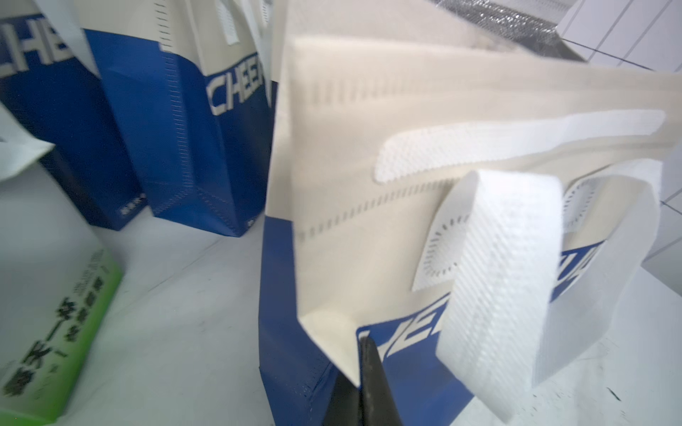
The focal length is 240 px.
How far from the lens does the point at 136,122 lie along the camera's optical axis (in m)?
0.223

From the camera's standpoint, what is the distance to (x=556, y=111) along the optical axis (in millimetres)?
73

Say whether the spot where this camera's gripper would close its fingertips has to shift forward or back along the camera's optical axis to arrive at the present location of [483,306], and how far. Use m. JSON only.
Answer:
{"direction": "back", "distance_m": 0.031}

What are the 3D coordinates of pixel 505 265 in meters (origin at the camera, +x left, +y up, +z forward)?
(-0.037, -0.012, 0.058)

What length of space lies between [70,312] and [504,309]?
0.290 m

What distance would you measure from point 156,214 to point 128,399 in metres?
0.184

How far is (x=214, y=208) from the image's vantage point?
0.282m

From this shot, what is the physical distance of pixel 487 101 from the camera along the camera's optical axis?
0.200ft

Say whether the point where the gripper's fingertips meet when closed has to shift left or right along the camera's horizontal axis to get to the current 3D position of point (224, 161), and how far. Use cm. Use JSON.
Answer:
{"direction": "left", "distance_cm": 12.8}

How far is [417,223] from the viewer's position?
72mm

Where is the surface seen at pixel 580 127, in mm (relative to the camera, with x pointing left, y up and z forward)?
(-77, 27, 81)

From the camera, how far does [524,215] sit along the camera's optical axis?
0.055 meters

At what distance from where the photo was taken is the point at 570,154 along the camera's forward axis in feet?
0.280

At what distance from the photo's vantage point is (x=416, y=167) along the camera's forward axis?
2.38 inches

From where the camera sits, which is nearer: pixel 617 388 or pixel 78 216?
pixel 78 216

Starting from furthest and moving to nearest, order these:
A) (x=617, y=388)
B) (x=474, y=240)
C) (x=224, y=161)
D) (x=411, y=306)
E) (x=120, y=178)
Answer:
(x=617, y=388) > (x=120, y=178) > (x=224, y=161) > (x=411, y=306) > (x=474, y=240)

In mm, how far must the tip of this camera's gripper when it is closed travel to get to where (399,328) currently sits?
21

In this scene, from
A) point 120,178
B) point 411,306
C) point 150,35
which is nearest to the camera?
point 411,306

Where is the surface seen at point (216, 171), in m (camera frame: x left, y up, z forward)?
(0.141, 0.041, 0.247)

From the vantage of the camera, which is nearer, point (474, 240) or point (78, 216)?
point (474, 240)

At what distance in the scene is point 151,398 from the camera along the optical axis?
0.624ft

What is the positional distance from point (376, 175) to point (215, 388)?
0.790 ft

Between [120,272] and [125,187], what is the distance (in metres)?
0.092

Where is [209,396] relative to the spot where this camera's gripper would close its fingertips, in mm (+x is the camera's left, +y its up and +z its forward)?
(119, -91, 104)

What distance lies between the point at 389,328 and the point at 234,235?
0.261m

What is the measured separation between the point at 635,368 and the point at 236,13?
0.592 m

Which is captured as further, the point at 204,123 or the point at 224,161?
the point at 224,161
